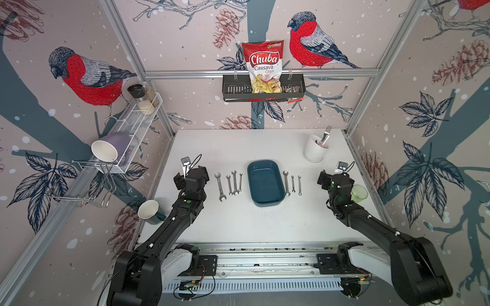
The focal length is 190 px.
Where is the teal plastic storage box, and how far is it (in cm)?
(265, 178), 100.3 cm
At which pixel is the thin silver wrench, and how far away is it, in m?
(240, 189), 0.972 m
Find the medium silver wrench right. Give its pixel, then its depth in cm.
(285, 173), 103.3 cm
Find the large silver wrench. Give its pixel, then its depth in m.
(222, 196), 0.940 m
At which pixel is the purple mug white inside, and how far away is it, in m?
(119, 145), 0.617 m
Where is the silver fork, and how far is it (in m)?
(327, 133), 1.054 m
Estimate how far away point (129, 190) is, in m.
0.871
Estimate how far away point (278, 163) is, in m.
1.087
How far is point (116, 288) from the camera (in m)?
0.397
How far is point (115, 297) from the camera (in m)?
0.399
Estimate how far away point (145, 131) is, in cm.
80.3
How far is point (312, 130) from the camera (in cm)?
125.7
